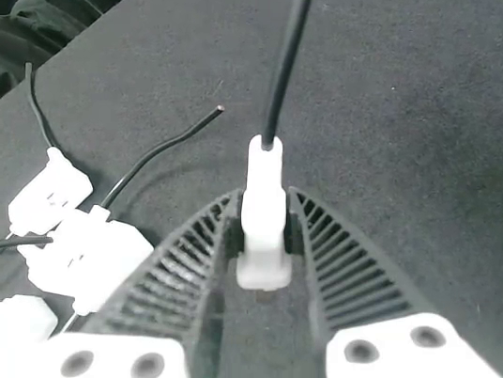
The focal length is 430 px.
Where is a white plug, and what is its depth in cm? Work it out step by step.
Location: (264, 267)
Opposite edges: (241, 213), (286, 213)
Span in pixels = 286 − 241 = 45 px
Real span ≈ 1.3 cm
Distance = focal length × real span ÷ span in pixels = 430 × 1.3 ÷ 45 = 12.4 cm
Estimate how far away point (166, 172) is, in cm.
28.1
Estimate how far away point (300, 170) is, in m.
0.24
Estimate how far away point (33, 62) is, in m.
0.50
